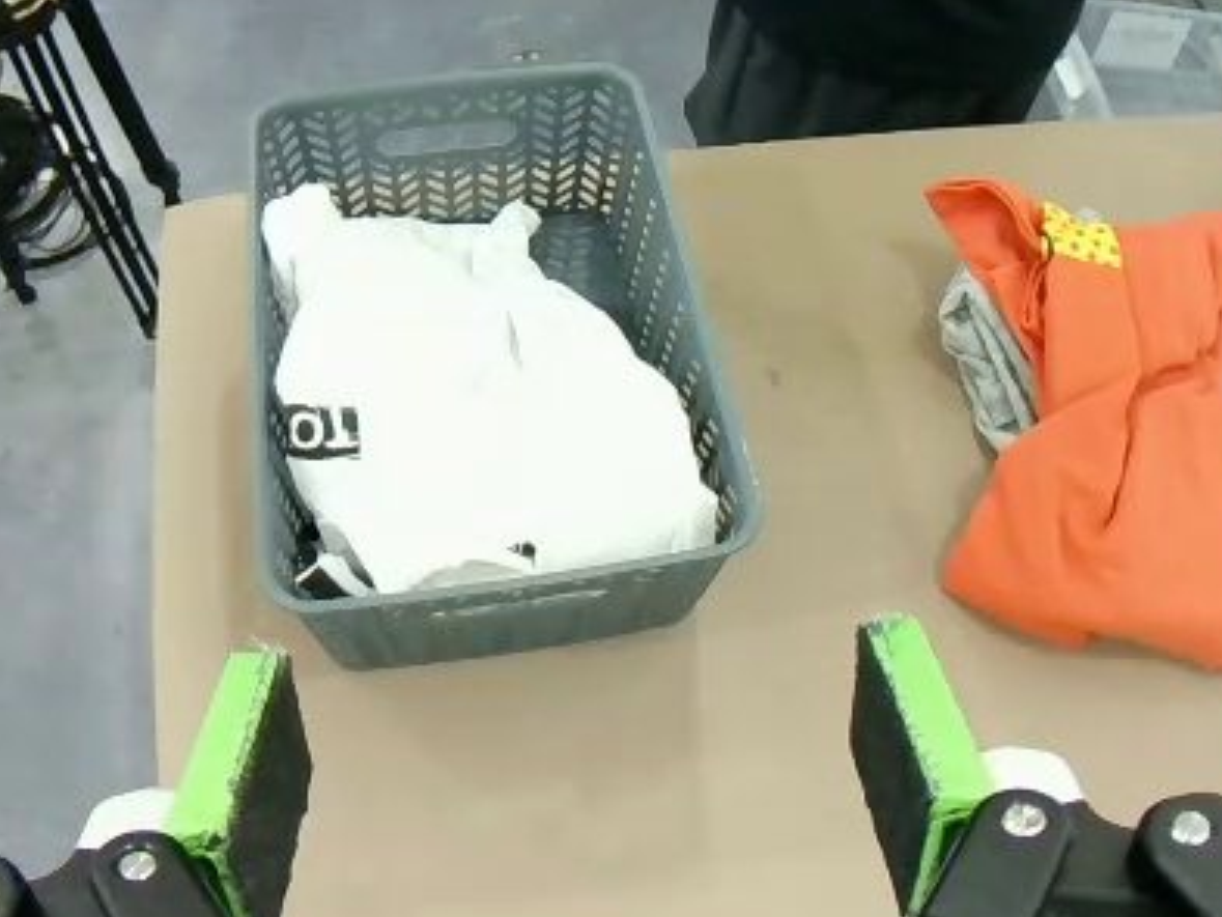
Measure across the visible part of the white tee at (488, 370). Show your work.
Physical span: about 17.9 cm
Endpoints: (273, 399), (631, 351)
Apparent span = sqrt((631 - 273)^2 + (399 - 351)^2) = 361 px
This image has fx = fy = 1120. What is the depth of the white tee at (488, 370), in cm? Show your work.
Depth = focal length * physical span / apparent span = 1120 * 17.9 / 361 = 55.5 cm
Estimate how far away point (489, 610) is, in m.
0.497
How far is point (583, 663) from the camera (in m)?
0.574
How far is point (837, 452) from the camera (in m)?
0.650
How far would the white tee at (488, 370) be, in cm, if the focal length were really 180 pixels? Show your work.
Depth = focal length * physical span / apparent span = 180 * 17.9 / 361 = 8.9 cm
